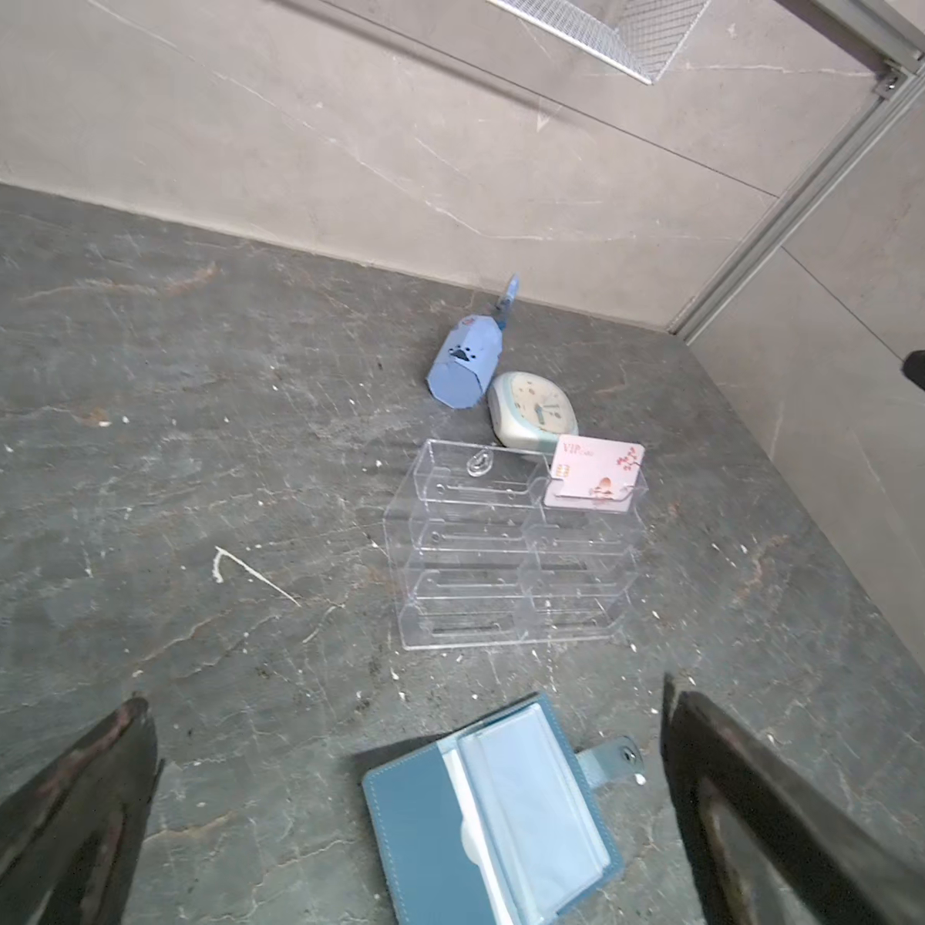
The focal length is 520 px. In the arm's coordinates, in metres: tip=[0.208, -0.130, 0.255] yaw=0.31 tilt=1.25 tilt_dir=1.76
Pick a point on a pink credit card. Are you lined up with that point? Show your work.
Pink credit card: at (594, 467)
Spot straight below the gripper: (246, 892)
Gap right in the picture: about 0.214 m
Gap up in the picture: about 0.245 m
Picture right, in the arm's axes = (cos(yaw), sin(yaw)) = (cos(0.31), sin(0.31)) = (0.952, 0.305)
Picture up, in the arm's axes = (-sin(yaw), cos(yaw)) = (-0.305, 0.952)
Move = gap right * picture right + gap up * picture up = 0.214 * (0.952, 0.305) + 0.245 * (-0.305, 0.952) = (0.129, 0.299) m
Goal = tip + move = (0.208, -0.130) + (0.129, 0.299) = (0.337, 0.169) m
Distance to move = sqrt(0.129^2 + 0.299^2) = 0.326 m
Lined up (within 0.02 m)? 0.326 >= 0.02, so no
